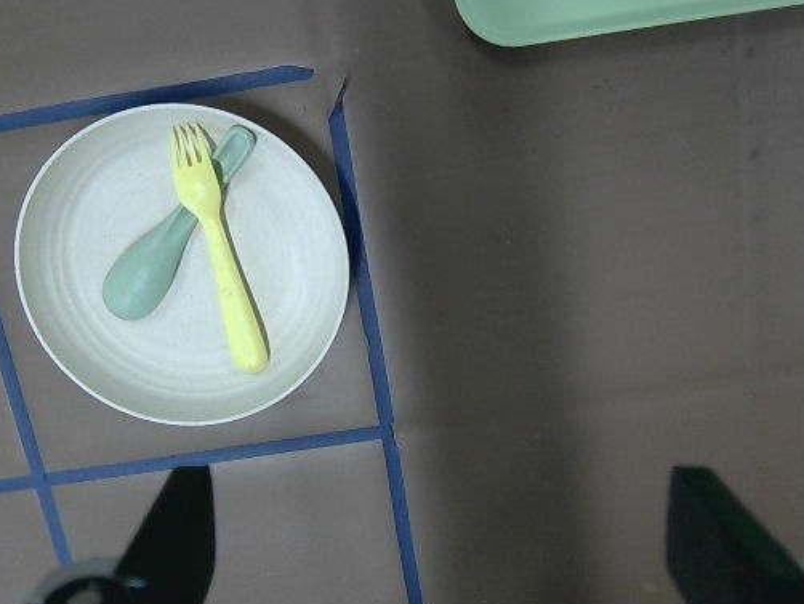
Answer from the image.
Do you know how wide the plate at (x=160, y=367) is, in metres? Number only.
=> 0.204
